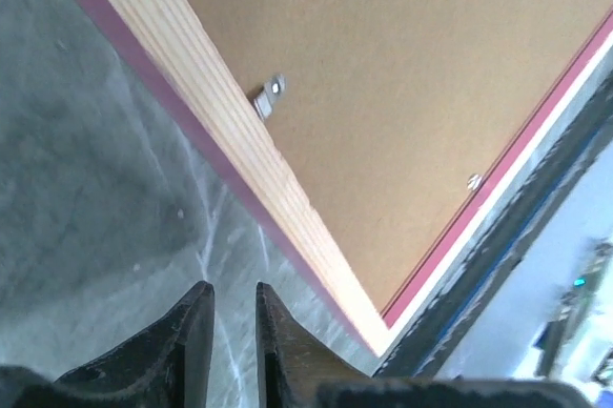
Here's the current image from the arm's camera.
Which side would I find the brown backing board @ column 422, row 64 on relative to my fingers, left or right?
I'm going with right.
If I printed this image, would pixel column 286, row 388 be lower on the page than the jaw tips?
Yes.
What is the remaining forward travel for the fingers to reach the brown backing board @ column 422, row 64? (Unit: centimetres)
9.8cm ahead.
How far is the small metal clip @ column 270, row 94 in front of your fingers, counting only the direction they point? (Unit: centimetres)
Around 4.5cm forward.
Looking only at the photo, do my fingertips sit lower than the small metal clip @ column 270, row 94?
Yes.
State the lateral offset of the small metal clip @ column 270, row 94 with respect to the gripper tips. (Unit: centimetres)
Something like 1.1cm to the right.
